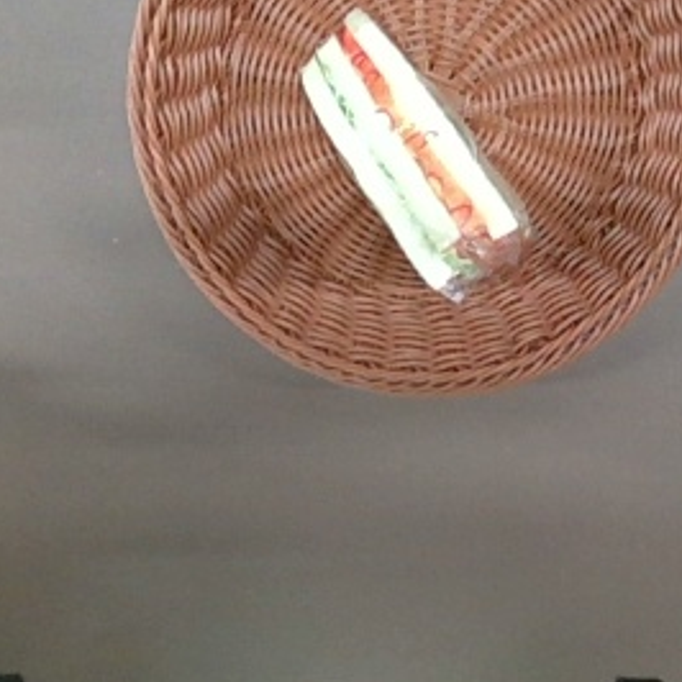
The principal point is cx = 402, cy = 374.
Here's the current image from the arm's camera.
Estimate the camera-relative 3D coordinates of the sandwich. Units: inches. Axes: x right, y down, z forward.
0.3, -3.8, 17.6
